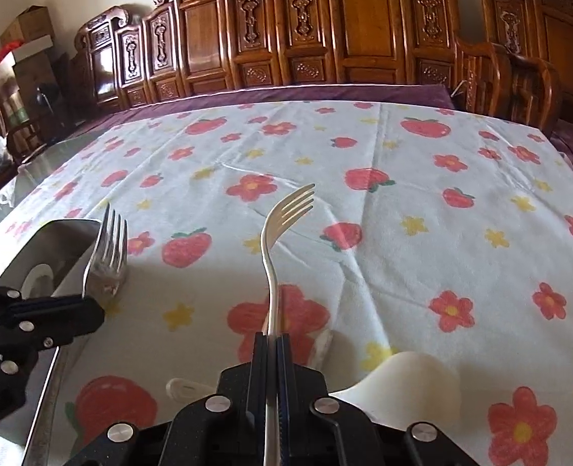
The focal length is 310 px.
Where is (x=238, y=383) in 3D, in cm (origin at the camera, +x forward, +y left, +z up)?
(8.7, 1.4, -4.6)

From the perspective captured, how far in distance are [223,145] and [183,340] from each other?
329mm

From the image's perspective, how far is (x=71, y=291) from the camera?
0.632 ft

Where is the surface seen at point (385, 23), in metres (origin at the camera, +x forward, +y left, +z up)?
(0.916, -0.366, 0.781)

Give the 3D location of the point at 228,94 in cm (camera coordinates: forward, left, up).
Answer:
(116.9, 22.8, 57.0)

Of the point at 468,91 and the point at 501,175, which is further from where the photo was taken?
the point at 468,91

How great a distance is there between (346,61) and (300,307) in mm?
1113

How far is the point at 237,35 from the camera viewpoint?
3.672ft

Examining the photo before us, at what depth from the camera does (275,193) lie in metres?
0.33

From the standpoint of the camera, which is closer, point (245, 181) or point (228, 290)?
point (228, 290)

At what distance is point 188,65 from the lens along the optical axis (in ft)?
4.11

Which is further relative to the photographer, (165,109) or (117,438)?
(165,109)

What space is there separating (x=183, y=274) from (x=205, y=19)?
53.11 inches

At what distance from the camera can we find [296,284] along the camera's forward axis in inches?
9.00

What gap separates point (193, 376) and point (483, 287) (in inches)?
8.56

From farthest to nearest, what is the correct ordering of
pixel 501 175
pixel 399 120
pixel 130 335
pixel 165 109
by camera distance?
pixel 165 109, pixel 399 120, pixel 501 175, pixel 130 335

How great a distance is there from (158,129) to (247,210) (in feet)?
1.38

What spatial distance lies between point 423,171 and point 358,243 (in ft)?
0.48

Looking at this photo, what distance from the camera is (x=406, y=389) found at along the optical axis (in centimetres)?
13.6

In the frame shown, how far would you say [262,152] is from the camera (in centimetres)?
41.1

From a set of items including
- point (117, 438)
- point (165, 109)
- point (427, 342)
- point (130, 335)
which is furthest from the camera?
point (165, 109)

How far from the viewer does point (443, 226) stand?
0.26 m

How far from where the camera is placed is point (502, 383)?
142mm
